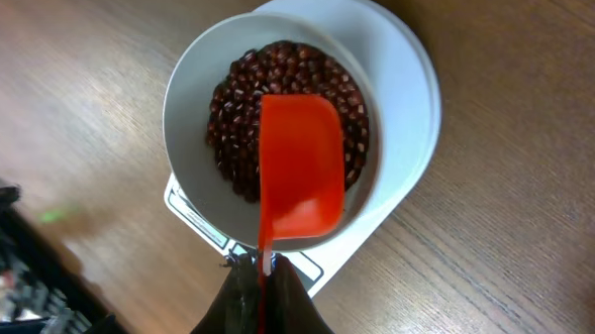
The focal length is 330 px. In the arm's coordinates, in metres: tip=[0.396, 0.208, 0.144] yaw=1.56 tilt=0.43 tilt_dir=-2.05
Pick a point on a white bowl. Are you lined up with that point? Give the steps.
White bowl: at (243, 32)
Spot straight below the gripper: (289, 242)
Offset right in the picture ≈ -0.049 m
Offset up in the picture ≈ 0.076 m
Picture right, in the arm's axes = (cos(yaw), sin(yaw)) = (cos(1.56), sin(1.56)) = (0.011, 1.000)
Picture up, in the arm's axes = (-sin(yaw), cos(yaw)) = (-1.000, 0.011)
Move = offset right * picture right + offset up * picture up = -0.049 * (0.011, 1.000) + 0.076 * (-1.000, 0.011) = (-0.077, -0.048) m
Goal = tip + move = (0.396, 0.208) + (-0.077, -0.048) = (0.319, 0.160) m
Length of the move = sqrt((-0.077)^2 + (-0.048)^2) = 0.091 m
Lined up (within 0.02 m)? 0.091 >= 0.02, so no
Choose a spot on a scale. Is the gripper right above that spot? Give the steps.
Scale: at (385, 45)
Spot straight below the gripper: (289, 242)
Offset right in the picture ≈ 0.018 m
Offset up in the picture ≈ 0.070 m
Picture right, in the arm's axes = (cos(yaw), sin(yaw)) = (cos(1.56), sin(1.56)) = (0.011, 1.000)
Picture up, in the arm's axes = (-sin(yaw), cos(yaw)) = (-1.000, 0.011)
Move = offset right * picture right + offset up * picture up = 0.018 * (0.011, 1.000) + 0.070 * (-1.000, 0.011) = (-0.070, 0.019) m
Goal = tip + move = (0.396, 0.208) + (-0.070, 0.019) = (0.326, 0.227) m
Length of the move = sqrt((-0.070)^2 + 0.019^2) = 0.073 m
Lined up (within 0.02 m)? 0.073 >= 0.02, so no
